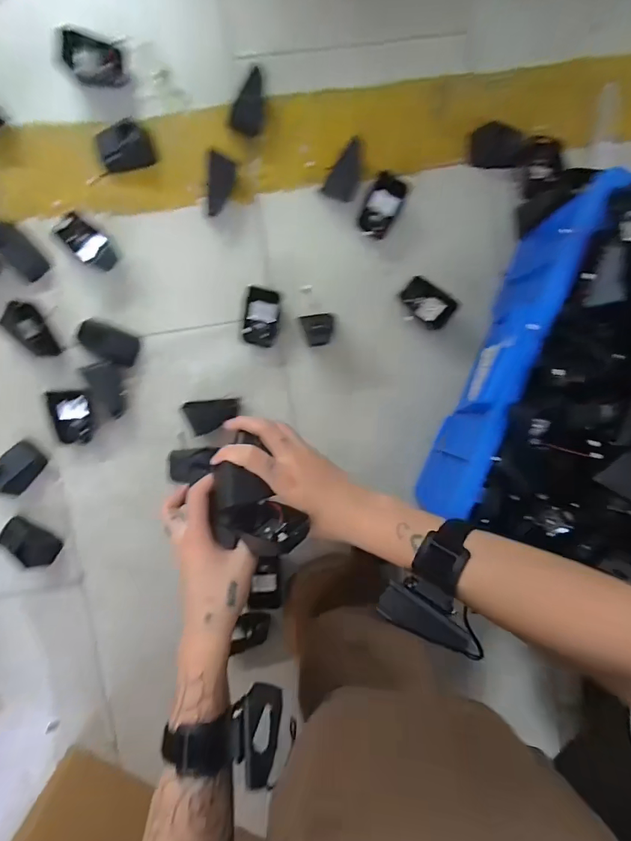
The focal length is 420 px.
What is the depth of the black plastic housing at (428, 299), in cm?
51.5
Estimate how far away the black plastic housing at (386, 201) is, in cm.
50.1
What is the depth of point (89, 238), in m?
0.48
